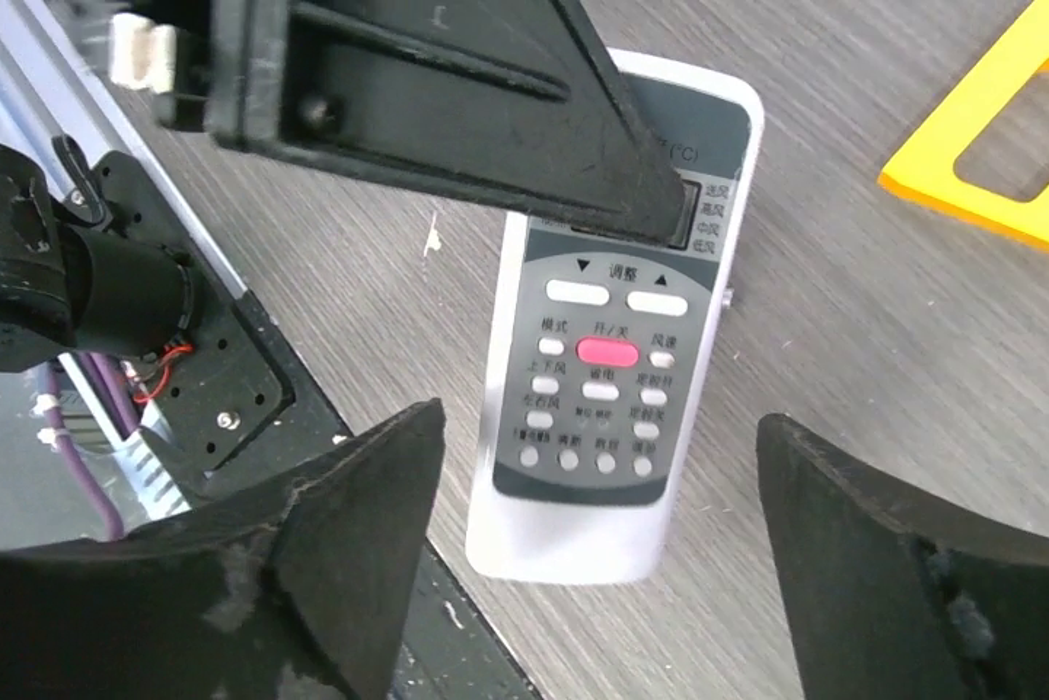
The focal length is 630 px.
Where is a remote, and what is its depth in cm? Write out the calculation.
Location: (608, 305)
Endpoints: (495, 298), (709, 348)
Apparent span = √((709 - 495)² + (348 - 298)²) = 220 px
True span ≈ 5.2 cm
Distance = focal length × true span / apparent span = 630 × 5.2 / 220 = 14.9 cm
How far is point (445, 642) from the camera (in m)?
0.309
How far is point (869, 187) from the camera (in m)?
0.280
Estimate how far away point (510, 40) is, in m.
0.113
